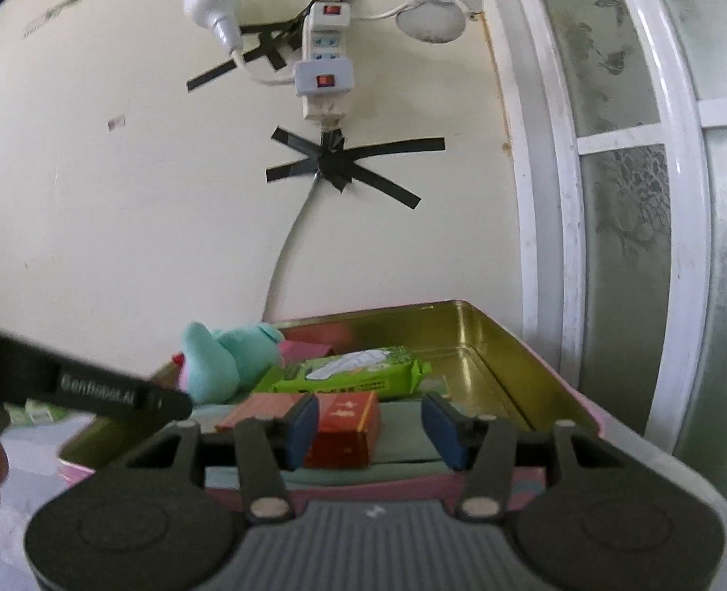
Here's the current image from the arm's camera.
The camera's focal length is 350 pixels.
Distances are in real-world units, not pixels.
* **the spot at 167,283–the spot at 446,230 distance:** 0.376 m.
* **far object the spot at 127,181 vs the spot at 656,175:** The spot at 127,181.
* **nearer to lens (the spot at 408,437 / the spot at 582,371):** The spot at 408,437.
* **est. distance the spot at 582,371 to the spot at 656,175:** 0.286 m.
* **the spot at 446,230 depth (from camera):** 0.456 m.
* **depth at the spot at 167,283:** 0.426 m.
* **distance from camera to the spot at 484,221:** 0.458 m.
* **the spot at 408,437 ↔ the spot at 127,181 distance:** 0.466 m.
